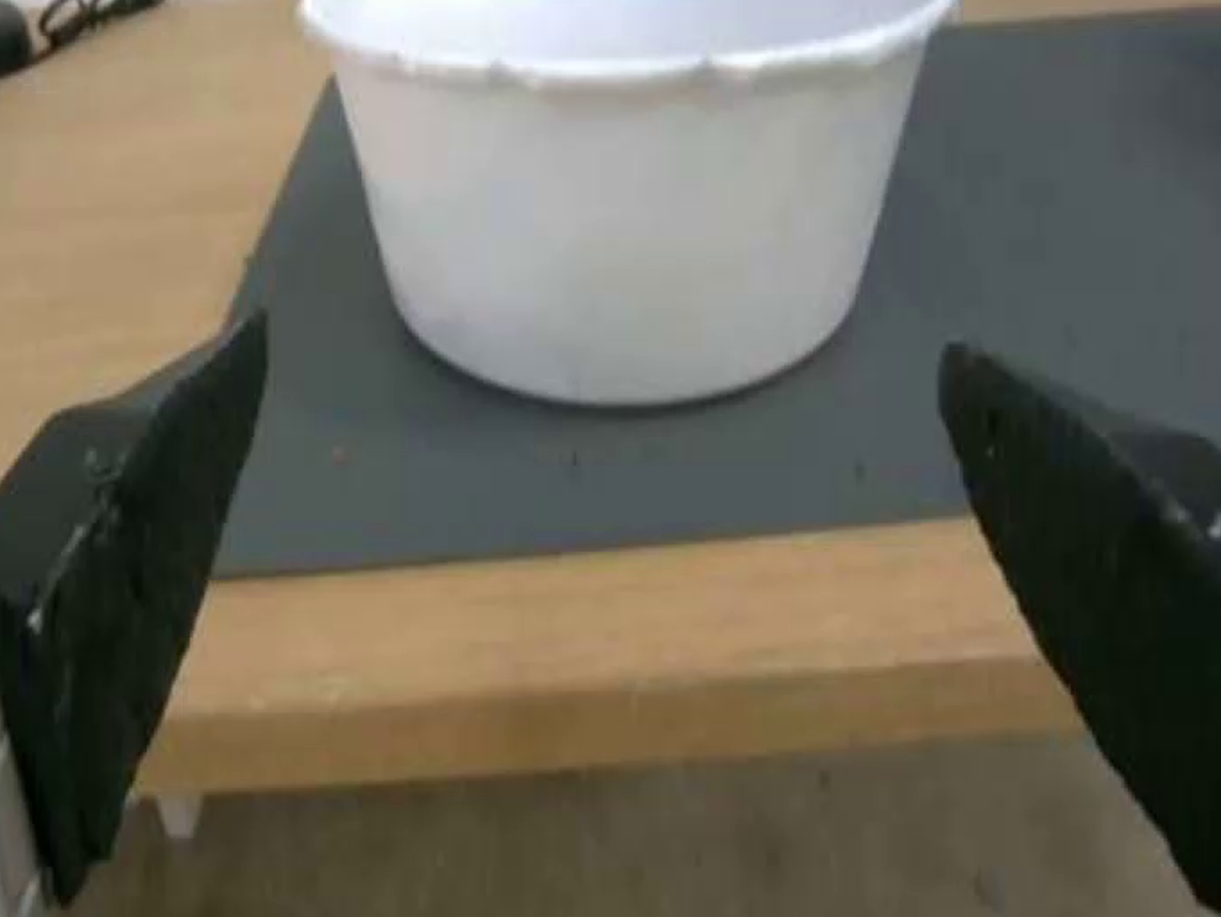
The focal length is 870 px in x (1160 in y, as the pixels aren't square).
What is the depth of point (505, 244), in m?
0.266
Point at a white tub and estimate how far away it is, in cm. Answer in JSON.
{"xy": [625, 108], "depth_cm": 23.5}
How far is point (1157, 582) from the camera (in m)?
0.083
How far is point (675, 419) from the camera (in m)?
0.290
